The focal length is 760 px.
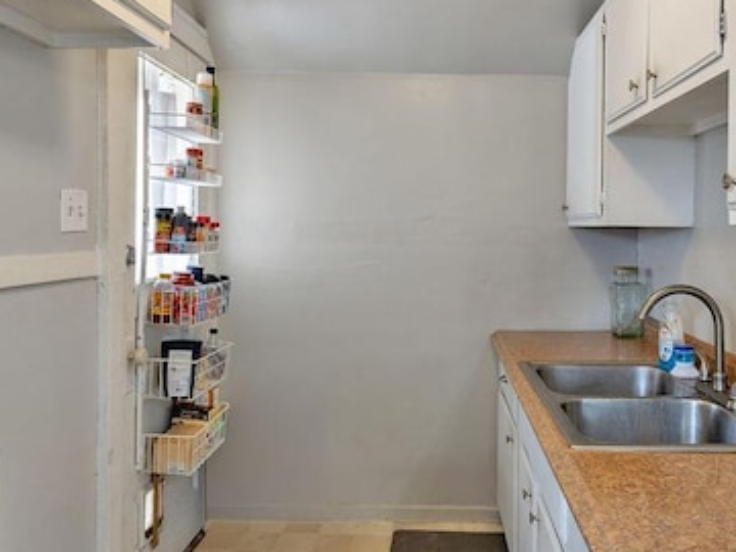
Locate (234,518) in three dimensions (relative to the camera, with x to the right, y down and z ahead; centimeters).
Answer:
(-58, 107, 338)

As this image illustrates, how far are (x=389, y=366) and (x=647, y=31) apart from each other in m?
1.87

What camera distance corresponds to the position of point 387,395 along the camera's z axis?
3358 mm

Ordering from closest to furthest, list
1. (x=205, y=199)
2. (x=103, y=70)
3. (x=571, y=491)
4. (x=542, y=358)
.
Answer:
(x=571, y=491), (x=103, y=70), (x=542, y=358), (x=205, y=199)

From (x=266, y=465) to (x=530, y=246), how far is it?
1508mm

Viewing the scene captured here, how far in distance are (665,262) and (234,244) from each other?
5.92 ft

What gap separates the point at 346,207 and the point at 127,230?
1.20 meters

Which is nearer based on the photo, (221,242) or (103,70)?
(103,70)

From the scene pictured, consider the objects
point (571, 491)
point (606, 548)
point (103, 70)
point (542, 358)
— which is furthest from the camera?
point (542, 358)

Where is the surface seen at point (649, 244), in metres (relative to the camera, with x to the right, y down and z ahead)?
(1.17, -0.13, 3.06)

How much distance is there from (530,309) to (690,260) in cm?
86

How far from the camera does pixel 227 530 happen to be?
328 centimetres

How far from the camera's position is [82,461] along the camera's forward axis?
7.03 feet

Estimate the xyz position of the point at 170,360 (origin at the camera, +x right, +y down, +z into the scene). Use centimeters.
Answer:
(-64, 28, 254)

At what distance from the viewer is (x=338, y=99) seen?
3.33 m

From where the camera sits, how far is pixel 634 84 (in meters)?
2.05

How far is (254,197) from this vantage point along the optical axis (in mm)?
3357

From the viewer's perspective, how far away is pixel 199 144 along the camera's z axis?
3.06m

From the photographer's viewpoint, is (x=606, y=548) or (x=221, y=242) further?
(x=221, y=242)

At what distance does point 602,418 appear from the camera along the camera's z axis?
1.94 meters

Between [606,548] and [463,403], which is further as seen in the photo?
[463,403]

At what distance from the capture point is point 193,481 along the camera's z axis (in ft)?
10.3

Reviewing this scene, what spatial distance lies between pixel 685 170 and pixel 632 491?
1573 mm
